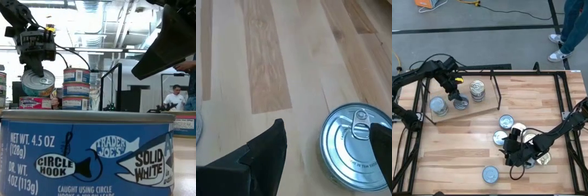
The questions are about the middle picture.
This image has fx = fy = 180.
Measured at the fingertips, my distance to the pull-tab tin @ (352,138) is 70 mm.
